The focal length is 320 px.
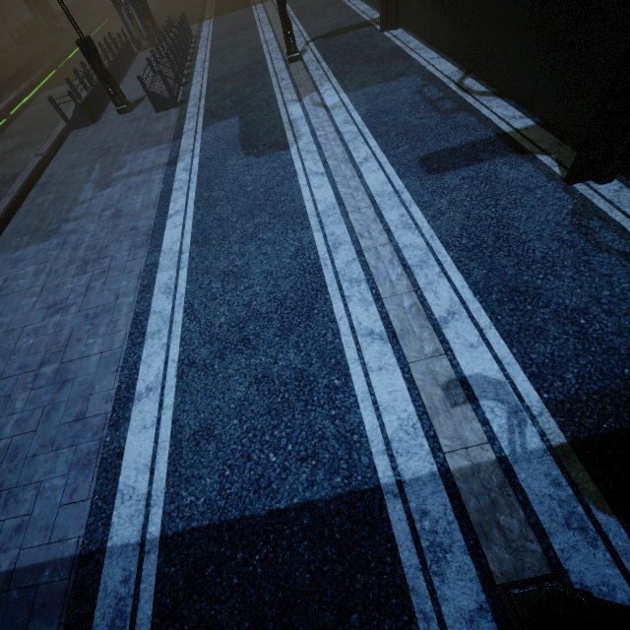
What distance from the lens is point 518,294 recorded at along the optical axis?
491 centimetres

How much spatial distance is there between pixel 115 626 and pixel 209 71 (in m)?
19.0

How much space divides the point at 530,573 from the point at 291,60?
660 inches

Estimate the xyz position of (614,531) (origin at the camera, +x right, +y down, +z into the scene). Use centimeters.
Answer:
(301, 217, 316)

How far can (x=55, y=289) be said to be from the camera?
7.25 meters

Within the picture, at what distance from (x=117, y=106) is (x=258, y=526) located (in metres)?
16.7

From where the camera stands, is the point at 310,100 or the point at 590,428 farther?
the point at 310,100

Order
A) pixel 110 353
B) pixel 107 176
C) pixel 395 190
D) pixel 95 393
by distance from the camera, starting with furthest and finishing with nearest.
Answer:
pixel 107 176 → pixel 395 190 → pixel 110 353 → pixel 95 393

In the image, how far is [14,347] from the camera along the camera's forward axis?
639 centimetres

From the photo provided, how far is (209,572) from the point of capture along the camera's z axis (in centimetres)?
360

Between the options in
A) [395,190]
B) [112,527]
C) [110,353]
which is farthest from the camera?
[395,190]

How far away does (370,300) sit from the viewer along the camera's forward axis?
5.42 metres

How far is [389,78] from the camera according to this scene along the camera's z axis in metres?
10.5

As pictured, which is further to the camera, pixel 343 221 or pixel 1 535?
pixel 343 221

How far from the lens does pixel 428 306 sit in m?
5.13

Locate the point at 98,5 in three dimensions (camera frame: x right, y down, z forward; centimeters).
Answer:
(-2797, -4008, 4078)

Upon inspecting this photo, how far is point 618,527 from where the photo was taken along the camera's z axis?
3174mm

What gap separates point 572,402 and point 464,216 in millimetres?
3747

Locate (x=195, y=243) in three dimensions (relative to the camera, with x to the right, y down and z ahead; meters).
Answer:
(-2.76, -1.65, 7.26)

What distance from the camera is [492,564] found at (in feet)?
10.4

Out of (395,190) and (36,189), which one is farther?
(36,189)

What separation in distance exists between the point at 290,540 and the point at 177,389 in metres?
2.80

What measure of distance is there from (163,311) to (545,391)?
638 cm
